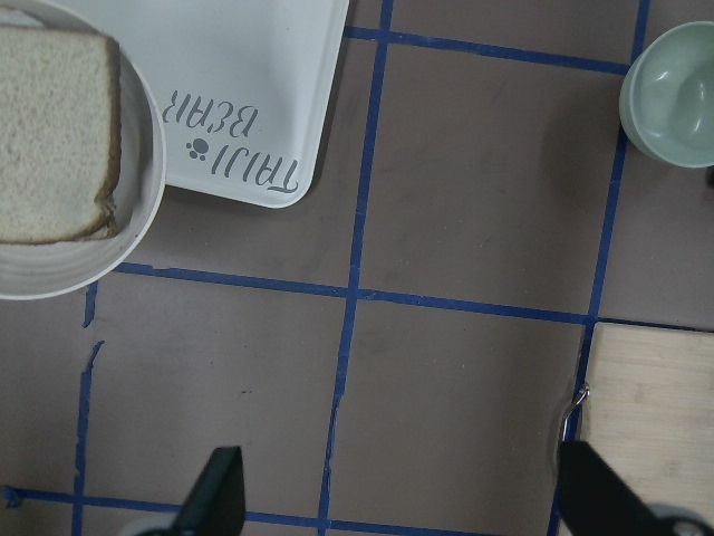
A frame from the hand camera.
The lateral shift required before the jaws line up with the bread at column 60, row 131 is 19.8 centimetres left.
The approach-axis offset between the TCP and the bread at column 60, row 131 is 17.6 centimetres.
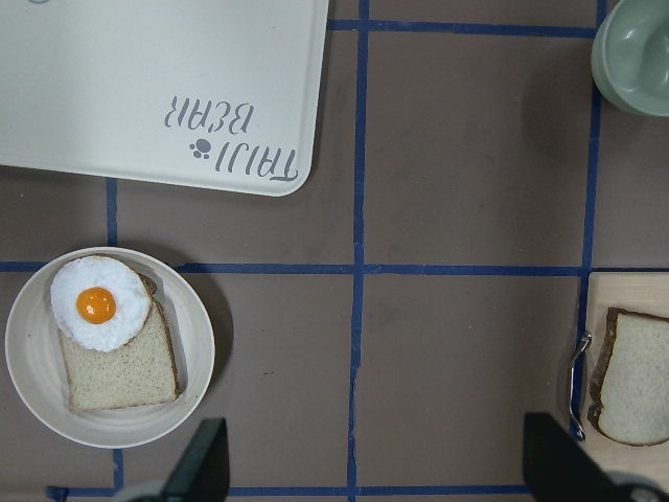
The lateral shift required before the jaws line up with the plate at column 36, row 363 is 31.1 centimetres left.
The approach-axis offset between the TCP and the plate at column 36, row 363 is 31.2 centimetres.
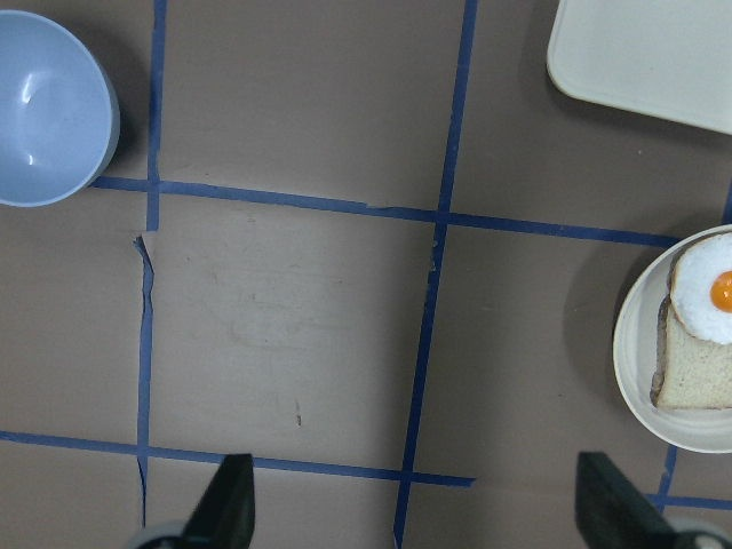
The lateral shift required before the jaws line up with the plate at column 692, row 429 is 26.9 centimetres right.
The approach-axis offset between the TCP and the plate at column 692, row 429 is 29.5 centimetres.
